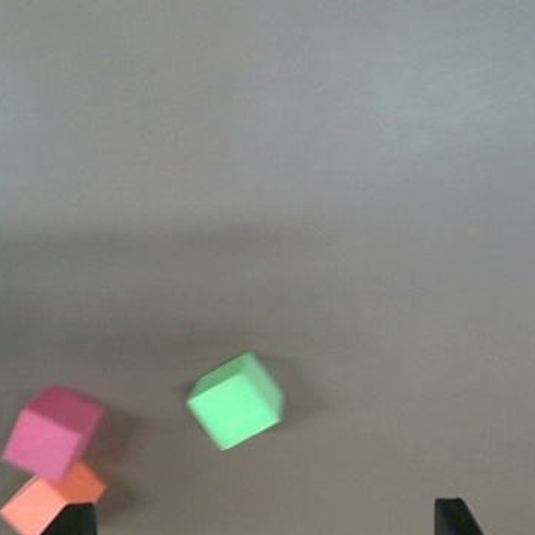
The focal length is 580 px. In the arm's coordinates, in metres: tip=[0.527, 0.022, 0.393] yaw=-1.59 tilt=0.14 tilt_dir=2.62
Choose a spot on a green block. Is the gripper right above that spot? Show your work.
Green block: at (234, 400)
Spot straight below the gripper: (317, 264)
Gap right in the picture ≈ -0.073 m
Gap up in the picture ≈ -0.115 m
Picture right, in the arm's axes = (cos(yaw), sin(yaw)) = (cos(-1.59), sin(-1.59)) = (-0.019, -1.000)
Picture up, in the arm's axes = (-sin(yaw), cos(yaw)) = (1.000, -0.019)
Move = gap right × picture right + gap up × picture up = -0.073 × (-0.019, -1.000) + (-0.115) × (1.000, -0.019) = (-0.114, 0.075) m
New position = tip + move = (0.527, 0.022) + (-0.114, 0.075) = (0.413, 0.097) m
Length of the move = √((-0.114)² + 0.075²) = 0.136 m
Lined up (within 0.02 m)? 0.136 ≥ 0.02, so no
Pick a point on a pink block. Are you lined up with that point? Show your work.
Pink block: at (54, 430)
Spot straight below the gripper: (317, 264)
Gap right in the picture ≈ -0.247 m
Gap up in the picture ≈ -0.149 m
Picture right, in the arm's axes = (cos(yaw), sin(yaw)) = (cos(-1.59), sin(-1.59)) = (-0.019, -1.000)
Picture up, in the arm's axes = (-sin(yaw), cos(yaw)) = (1.000, -0.019)
Move = gap right × picture right + gap up × picture up = -0.247 × (-0.019, -1.000) + (-0.149) × (1.000, -0.019) = (-0.144, 0.250) m
New position = tip + move = (0.527, 0.022) + (-0.144, 0.250) = (0.383, 0.272) m
Length of the move = √((-0.144)² + 0.250²) = 0.289 m
Lined up (within 0.02 m)? 0.289 ≥ 0.02, so no
